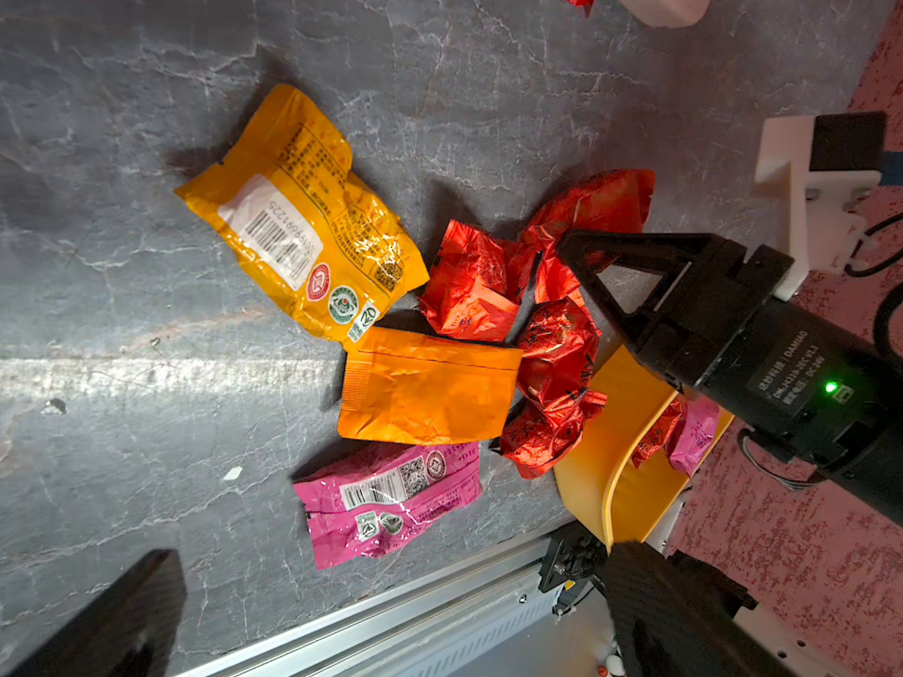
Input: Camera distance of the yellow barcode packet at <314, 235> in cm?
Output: roughly 16.2 cm
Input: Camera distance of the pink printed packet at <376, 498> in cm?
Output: roughly 23.5 cm
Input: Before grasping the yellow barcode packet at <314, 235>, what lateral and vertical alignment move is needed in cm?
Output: left 2.9 cm and up 3.8 cm
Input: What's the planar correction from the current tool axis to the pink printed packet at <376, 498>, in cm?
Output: left 1.0 cm and down 9.9 cm
